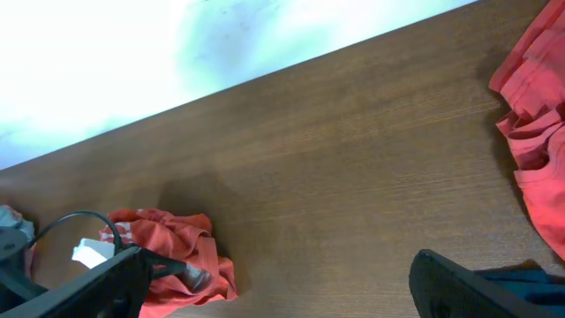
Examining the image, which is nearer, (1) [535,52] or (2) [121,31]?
(1) [535,52]

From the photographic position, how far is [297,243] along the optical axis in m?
0.418

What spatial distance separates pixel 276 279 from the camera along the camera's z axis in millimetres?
421

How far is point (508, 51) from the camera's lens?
0.352 m

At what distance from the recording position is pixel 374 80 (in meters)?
0.415

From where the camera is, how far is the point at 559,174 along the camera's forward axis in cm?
27.8

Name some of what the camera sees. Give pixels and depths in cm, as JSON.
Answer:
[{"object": "red garment", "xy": [534, 132], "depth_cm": 29.5}, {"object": "T-shirt", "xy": [172, 247], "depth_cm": 41.3}, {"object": "white wall", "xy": [177, 53], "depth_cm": 42.1}]

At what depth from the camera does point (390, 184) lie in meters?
0.378

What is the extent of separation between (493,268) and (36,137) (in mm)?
891

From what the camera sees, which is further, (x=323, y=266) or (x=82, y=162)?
(x=82, y=162)

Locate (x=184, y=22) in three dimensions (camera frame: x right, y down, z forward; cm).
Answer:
(-12.1, -17.2, 36.2)

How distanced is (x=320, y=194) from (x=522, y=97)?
260 millimetres

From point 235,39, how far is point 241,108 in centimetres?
13.2

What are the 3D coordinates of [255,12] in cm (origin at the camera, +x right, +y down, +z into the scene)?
(-3.1, -18.3, 35.9)

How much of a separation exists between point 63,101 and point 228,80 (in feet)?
0.999

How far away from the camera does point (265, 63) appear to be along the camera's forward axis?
0.468m

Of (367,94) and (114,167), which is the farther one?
(114,167)

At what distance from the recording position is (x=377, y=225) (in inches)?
14.79
